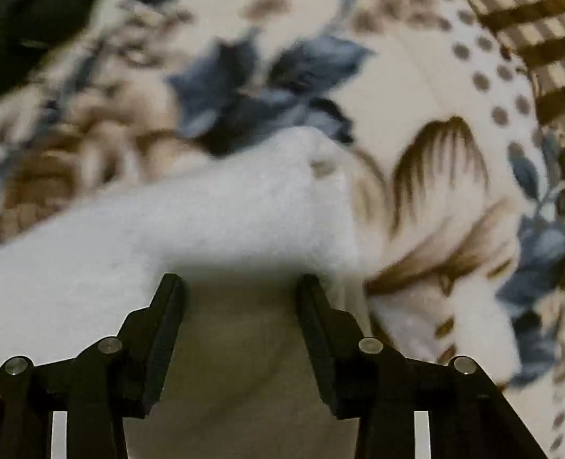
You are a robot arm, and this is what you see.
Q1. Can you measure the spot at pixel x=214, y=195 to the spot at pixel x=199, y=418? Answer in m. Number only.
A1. 0.112

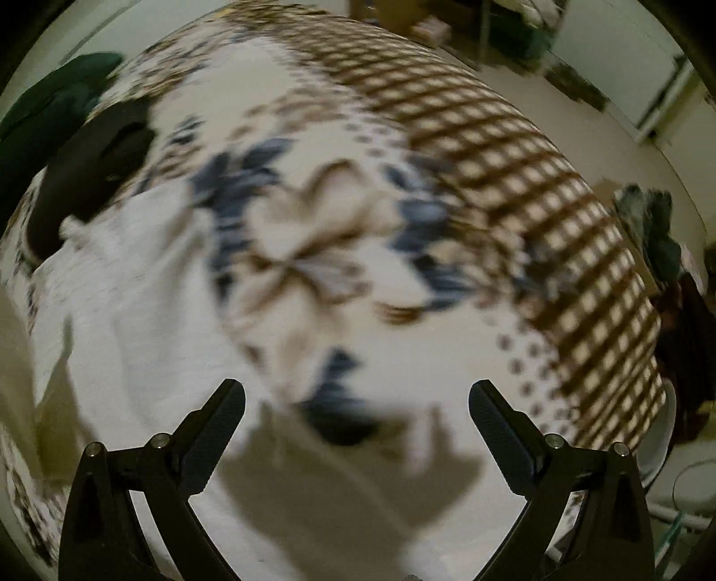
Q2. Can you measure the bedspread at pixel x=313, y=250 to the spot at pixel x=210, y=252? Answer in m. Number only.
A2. 0.080

